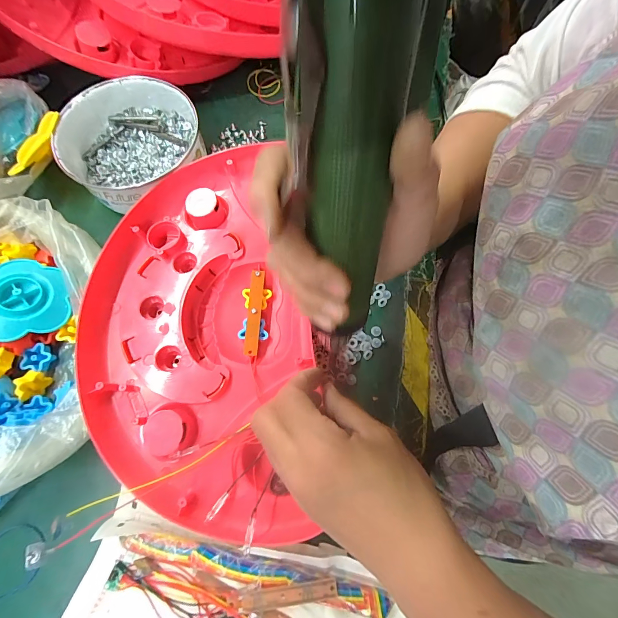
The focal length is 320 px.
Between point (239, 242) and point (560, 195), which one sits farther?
point (239, 242)

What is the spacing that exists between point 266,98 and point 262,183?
0.350m

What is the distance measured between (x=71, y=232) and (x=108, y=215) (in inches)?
1.99

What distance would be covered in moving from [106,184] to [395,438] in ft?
1.268

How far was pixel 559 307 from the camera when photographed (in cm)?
15.5

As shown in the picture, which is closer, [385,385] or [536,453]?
[536,453]

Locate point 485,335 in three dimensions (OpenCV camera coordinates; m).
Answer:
(0.106, 0.016, 0.191)

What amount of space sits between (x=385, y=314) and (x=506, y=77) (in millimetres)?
223

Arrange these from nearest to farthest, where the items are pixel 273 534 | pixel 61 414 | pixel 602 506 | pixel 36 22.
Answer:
pixel 602 506 < pixel 273 534 < pixel 61 414 < pixel 36 22

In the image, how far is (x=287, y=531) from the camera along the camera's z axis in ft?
0.734

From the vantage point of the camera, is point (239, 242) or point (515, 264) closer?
point (515, 264)

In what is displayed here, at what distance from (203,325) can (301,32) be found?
0.818 feet

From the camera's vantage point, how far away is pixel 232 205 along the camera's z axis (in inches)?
12.96

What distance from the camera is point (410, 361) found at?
12.12 inches

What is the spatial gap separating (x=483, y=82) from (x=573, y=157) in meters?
0.178

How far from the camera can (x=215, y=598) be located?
23.6cm

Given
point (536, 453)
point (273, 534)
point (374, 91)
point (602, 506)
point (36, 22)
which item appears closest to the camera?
point (374, 91)

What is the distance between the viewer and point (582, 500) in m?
0.148

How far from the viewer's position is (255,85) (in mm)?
414

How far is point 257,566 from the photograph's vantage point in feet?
0.807

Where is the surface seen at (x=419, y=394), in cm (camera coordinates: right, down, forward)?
(10.2, 7.9, 29.6)

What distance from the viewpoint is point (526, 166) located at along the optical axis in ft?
0.568

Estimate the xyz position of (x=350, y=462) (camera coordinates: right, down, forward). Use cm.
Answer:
(2.2, 8.1, 16.7)
